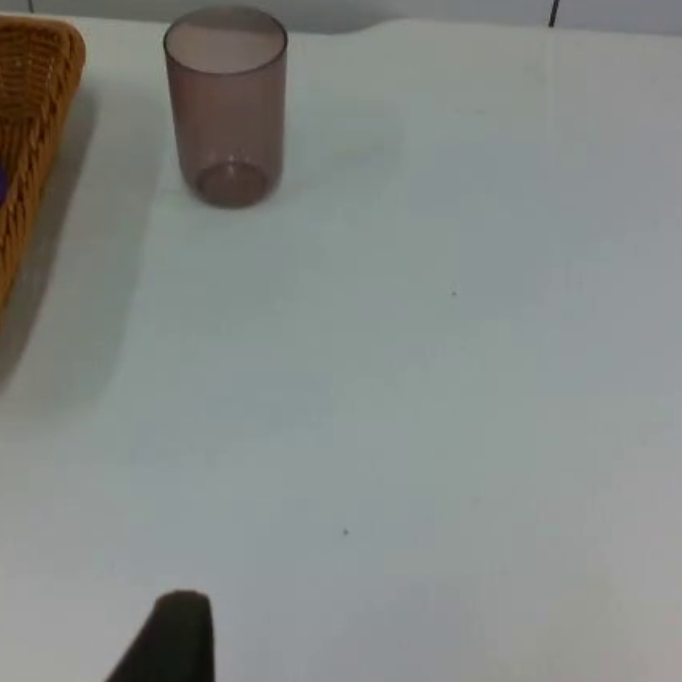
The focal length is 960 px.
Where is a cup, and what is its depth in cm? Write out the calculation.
Position in the image: (222, 49)
Endpoints: (172, 107), (283, 107)
Span in pixels = 283 − 172 = 111 px
Physical span ≈ 6.3 cm
Depth = focal length × physical span ÷ span in pixels = 960 × 6.3 ÷ 111 = 54.5 cm
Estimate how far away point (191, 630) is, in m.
0.102
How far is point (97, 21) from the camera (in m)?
0.745
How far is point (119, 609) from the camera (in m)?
0.420
